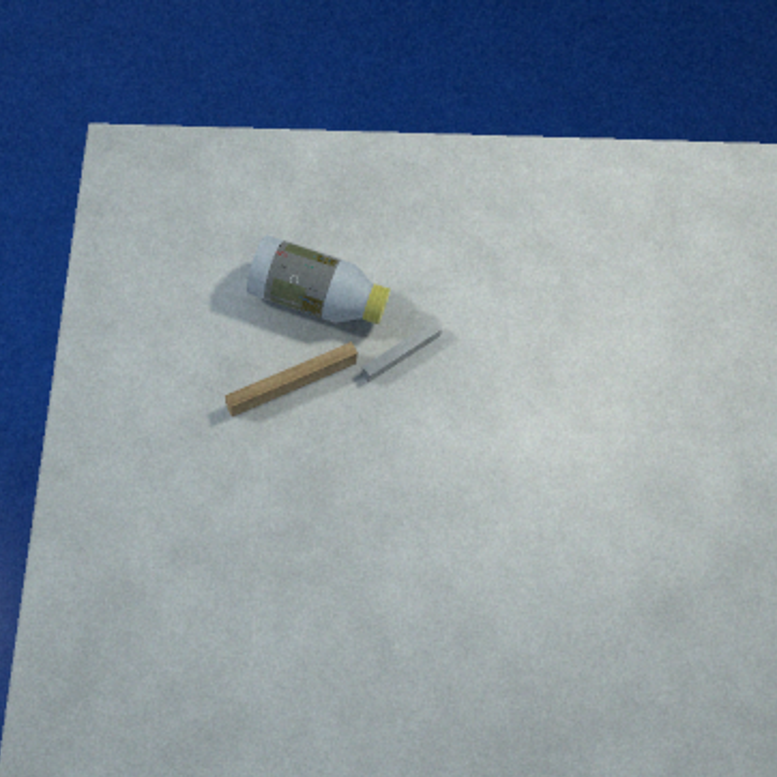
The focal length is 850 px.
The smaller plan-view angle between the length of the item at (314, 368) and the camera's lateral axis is 28°.
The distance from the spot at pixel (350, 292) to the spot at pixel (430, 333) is 75mm.
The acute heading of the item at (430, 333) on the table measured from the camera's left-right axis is 38°.
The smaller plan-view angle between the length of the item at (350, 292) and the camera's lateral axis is 18°.
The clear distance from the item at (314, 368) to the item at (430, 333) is 9mm.
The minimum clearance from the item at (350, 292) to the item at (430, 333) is 21mm.
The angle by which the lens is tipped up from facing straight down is 26°.
